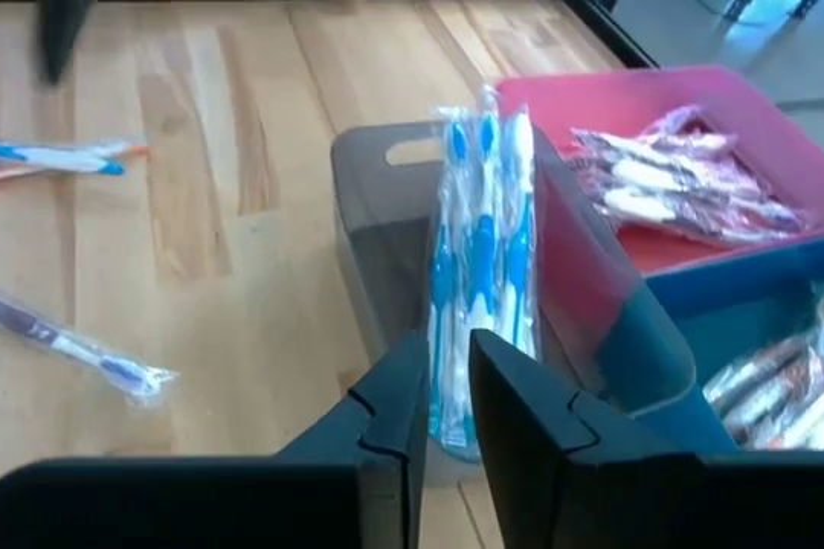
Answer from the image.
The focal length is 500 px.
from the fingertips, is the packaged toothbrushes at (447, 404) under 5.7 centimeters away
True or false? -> False
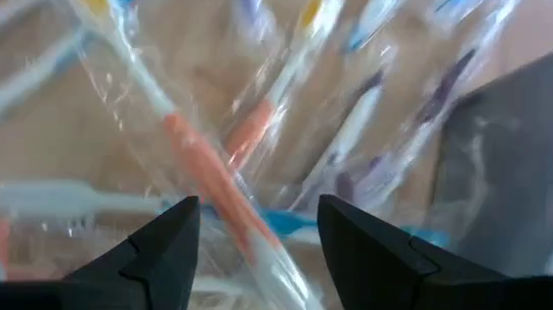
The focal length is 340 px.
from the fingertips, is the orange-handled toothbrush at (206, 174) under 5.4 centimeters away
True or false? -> True
